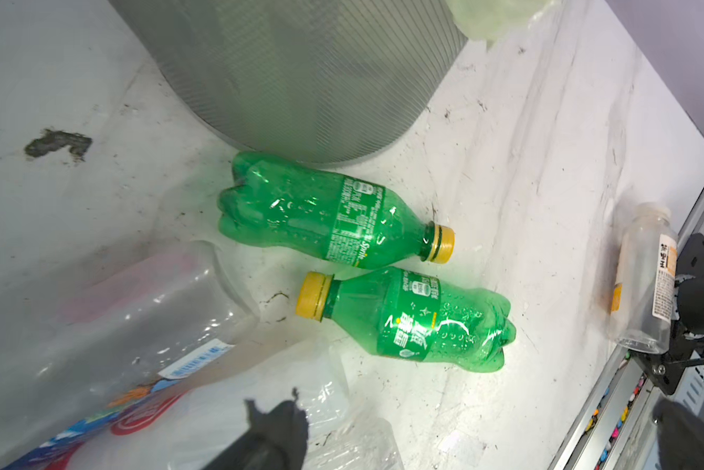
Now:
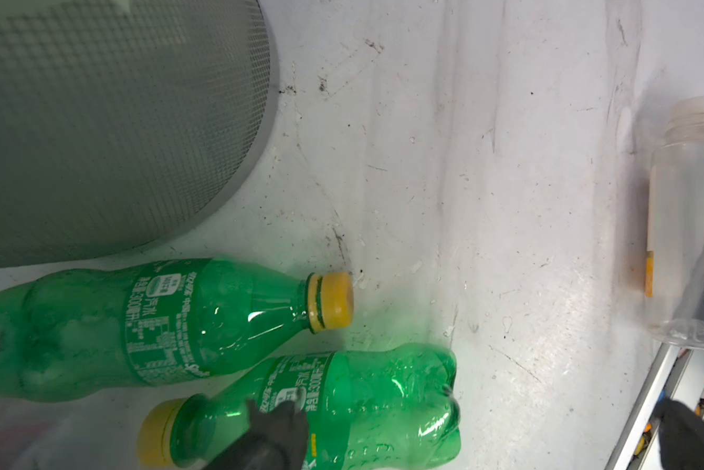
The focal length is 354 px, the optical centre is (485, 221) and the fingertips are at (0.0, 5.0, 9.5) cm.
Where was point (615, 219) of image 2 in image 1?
[597, 262]
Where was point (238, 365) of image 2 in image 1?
[374, 262]
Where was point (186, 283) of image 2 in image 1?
[377, 192]
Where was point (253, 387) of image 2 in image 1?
[387, 277]
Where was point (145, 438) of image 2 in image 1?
[305, 289]
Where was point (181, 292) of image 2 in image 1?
[375, 195]
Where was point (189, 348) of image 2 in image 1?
[372, 231]
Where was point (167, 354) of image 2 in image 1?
[358, 229]
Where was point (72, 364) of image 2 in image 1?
[296, 213]
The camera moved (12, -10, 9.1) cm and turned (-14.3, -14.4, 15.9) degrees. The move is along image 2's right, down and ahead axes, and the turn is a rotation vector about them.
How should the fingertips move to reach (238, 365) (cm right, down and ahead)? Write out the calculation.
Same point in image 1: (374, 262)
Lens distortion: small
Corrected for the turn = (374, 262) rotated by (14.3, 14.4, -15.9) degrees = (469, 190)
Shift in x = 469 − 238 = 231 px
Pixels from centre = 469 − 485 = -16 px
Depth = (focal length × move right − pixels from centre × move ahead) ÷ shift = (354 × 12 − (-16) × 9.1) ÷ 231 = (4248 − (-145.6)) ÷ 231 = 4393.6 ÷ 231 = 19.0 cm
Right of the camera ≈ -13.3 cm
Down from the camera ≈ 7.2 cm
Offset = (right, down, depth) − fingertips = (-13.3, 7.2, 19.0) − (0.0, 5.0, 9.5) = (-13.3, 2.2, 9.5) cm
Between the fingers? no
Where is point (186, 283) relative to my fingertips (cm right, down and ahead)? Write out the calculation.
Same point in image 1: (377, 192)
Lens distortion: small
Corrected for the turn = (377, 192) rotated by (14.3, 14.4, -15.9) degrees = (450, 123)
Shift in x = 450 − 186 = 264 px
Pixels from centre = 450 − 485 = -35 px
Depth = (focal length × move right − pixels from centre × move ahead) ÷ shift = (354 × 12 − (-35) × 9.1) ÷ 264 = (4248 − (-318.5)) ÷ 264 = 4566.5 ÷ 264 = 17.3 cm
Right of the camera = (x − centre x) × depth ÷ focal length = (186 − 485) × 17.3 ÷ 354 = -14.6 cm
Down from the camera = (y − centre y) × depth ÷ focal length = (283 − 221) × 17.3 ÷ 354 = 3.0 cm
Offset = (right, down, depth) − fingertips = (-14.6, 3.0, 17.3) − (0.0, 5.0, 9.5) = (-14.6, -2.0, 7.8) cm
Between the fingers? no
